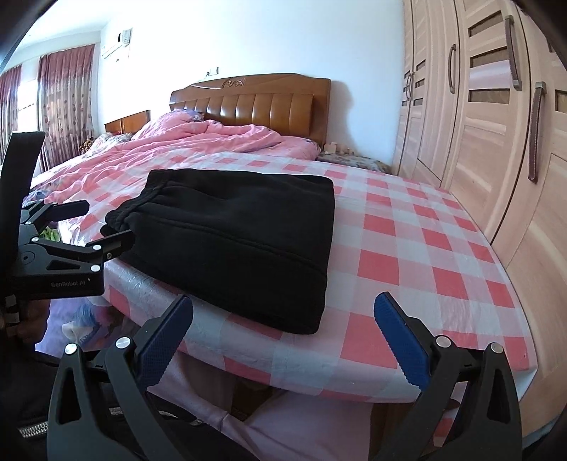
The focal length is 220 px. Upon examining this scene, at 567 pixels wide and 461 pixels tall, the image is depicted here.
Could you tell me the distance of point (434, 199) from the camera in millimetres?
475

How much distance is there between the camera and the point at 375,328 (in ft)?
0.64

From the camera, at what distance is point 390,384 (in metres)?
0.15

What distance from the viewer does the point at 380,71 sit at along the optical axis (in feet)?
4.17

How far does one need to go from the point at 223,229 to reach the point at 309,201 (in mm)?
140

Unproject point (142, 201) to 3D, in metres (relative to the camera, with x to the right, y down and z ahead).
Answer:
(-0.204, -0.049, 0.261)

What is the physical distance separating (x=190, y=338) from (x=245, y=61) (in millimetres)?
2231

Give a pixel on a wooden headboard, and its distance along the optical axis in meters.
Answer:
(255, 103), 1.642 meters

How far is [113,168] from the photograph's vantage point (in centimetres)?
66.6

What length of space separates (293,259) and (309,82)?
1810mm

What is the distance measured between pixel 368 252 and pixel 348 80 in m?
1.76

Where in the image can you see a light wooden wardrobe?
(496, 124)

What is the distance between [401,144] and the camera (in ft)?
4.32

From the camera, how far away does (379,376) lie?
6.03 inches

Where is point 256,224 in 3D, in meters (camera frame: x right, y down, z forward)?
(-0.031, -0.012, 0.234)

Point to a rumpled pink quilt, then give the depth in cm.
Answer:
(198, 142), 111.5 cm

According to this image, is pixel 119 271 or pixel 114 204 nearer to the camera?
pixel 119 271

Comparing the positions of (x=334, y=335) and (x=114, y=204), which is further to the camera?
(x=114, y=204)

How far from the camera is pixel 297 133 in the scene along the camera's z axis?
1649 mm

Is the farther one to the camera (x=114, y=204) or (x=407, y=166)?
(x=407, y=166)
